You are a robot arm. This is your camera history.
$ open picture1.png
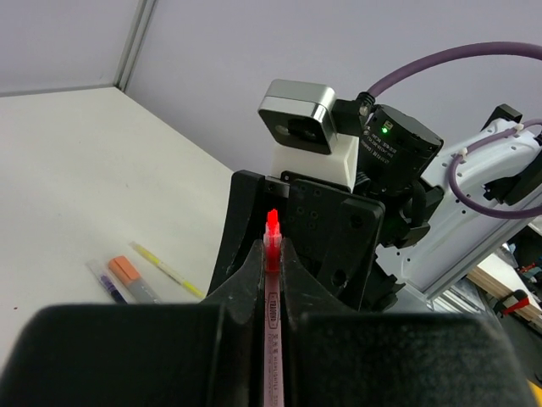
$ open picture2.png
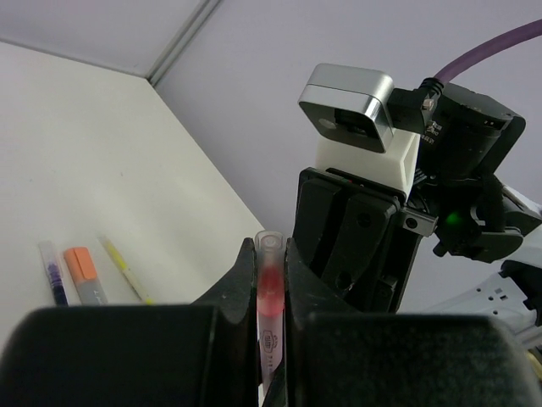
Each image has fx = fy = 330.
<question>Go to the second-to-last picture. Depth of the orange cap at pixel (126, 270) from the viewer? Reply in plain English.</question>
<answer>452 mm, roughly.</answer>
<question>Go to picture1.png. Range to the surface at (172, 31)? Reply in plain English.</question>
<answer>Roughly 830 mm from the viewpoint.</answer>
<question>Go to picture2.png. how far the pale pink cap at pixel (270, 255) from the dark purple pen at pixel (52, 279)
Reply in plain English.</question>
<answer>Roughly 312 mm in a straight line.</answer>
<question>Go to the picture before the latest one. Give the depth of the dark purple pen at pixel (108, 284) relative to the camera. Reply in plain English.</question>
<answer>That's 431 mm.</answer>
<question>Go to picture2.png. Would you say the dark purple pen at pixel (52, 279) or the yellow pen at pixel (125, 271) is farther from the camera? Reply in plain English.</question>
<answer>It would be the yellow pen.</answer>
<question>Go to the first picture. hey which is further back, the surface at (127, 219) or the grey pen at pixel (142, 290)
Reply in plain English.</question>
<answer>the surface at (127, 219)</answer>
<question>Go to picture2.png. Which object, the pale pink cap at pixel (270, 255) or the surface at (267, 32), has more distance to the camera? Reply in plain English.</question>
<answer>I think the surface at (267, 32).</answer>
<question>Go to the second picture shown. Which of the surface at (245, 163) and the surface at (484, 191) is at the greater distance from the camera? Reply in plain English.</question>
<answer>The surface at (245, 163) is farther.</answer>
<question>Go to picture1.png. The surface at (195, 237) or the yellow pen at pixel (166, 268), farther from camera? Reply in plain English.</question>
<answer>It would be the surface at (195, 237).</answer>
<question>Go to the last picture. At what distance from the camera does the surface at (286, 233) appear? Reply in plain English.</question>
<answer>835 mm or so.</answer>
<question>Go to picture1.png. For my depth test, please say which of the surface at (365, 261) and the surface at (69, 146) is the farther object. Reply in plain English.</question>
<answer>The surface at (69, 146) is the farther one.</answer>
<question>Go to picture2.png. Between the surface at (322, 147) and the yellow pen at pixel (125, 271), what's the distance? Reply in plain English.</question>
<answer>Looks like 331 mm.</answer>
